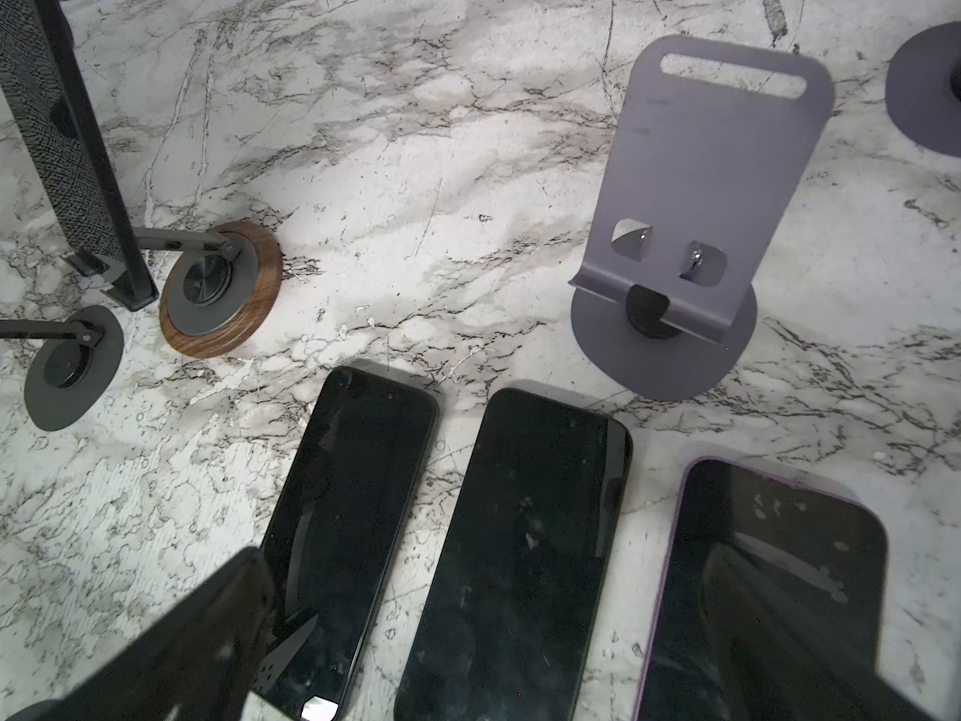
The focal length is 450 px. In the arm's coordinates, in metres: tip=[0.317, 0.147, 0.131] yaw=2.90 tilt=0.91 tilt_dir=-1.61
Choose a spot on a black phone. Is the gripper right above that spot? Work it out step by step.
Black phone: at (332, 537)
Going straight down, the gripper lands at: (557, 561)
Gap right in the picture: about -0.112 m
Gap up in the picture: about 0.008 m
Picture right, in the arm's axes = (cos(yaw), sin(yaw)) = (cos(2.90), sin(2.90)) = (-0.971, 0.239)
Picture up, in the arm's axes = (-sin(yaw), cos(yaw)) = (-0.239, -0.971)
Move = gap right * picture right + gap up * picture up = -0.112 * (-0.971, 0.239) + 0.008 * (-0.239, -0.971) = (0.107, -0.035) m
Goal = tip + move = (0.317, 0.147) + (0.107, -0.035) = (0.424, 0.112) m
Length of the move = sqrt(0.107^2 + (-0.035)^2) = 0.113 m
Lined up (within 0.02 m)? 0.113 >= 0.02, so no
